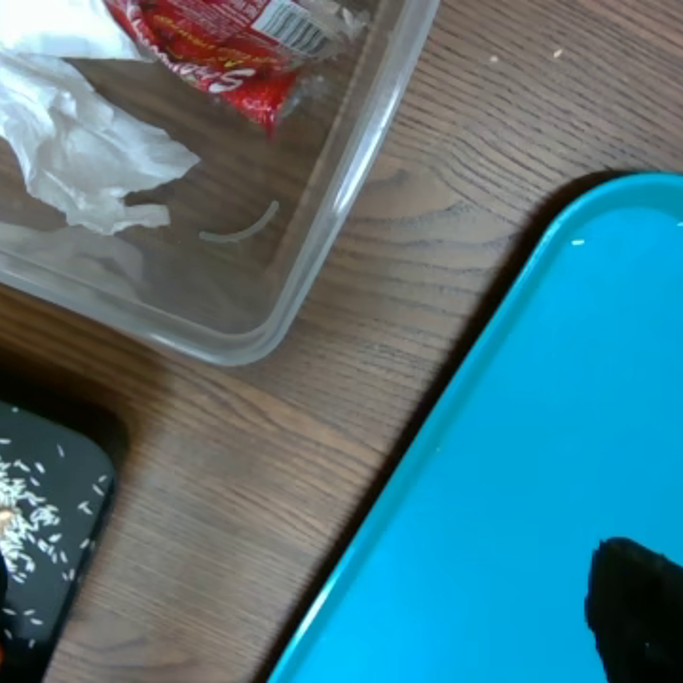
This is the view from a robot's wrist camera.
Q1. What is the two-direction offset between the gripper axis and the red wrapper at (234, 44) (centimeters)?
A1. 2.3 cm to the left, 7.1 cm up

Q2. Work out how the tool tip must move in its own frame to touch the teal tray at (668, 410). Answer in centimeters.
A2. 17.6 cm to the right, 8.5 cm down, 17.7 cm forward

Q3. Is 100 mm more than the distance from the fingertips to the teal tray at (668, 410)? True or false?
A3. false

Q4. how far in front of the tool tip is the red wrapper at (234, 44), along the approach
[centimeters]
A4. 17.8 cm

